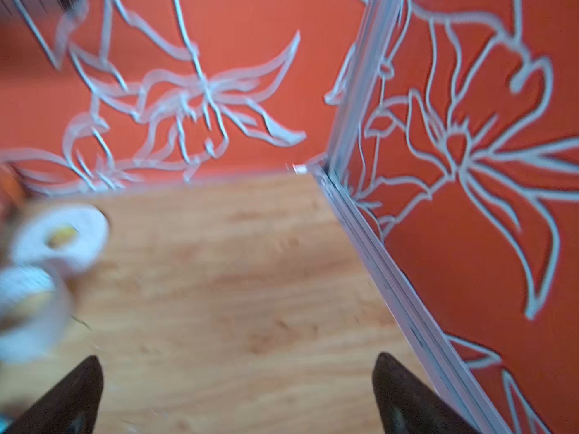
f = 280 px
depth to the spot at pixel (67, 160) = 0.422m
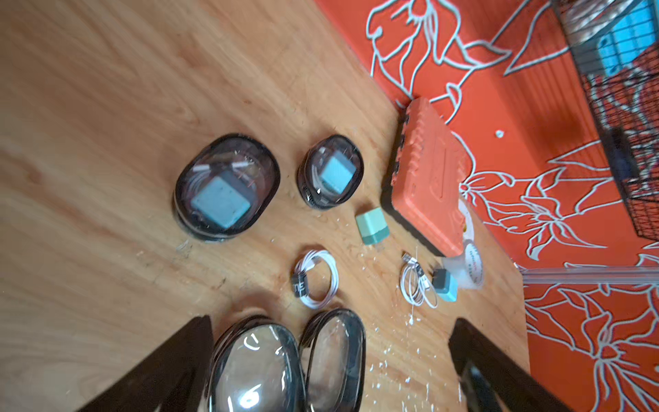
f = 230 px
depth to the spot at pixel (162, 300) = 0.191m
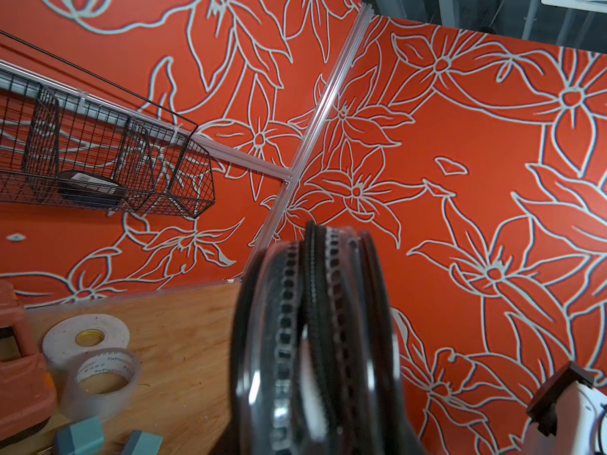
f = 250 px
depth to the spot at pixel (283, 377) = 0.069m
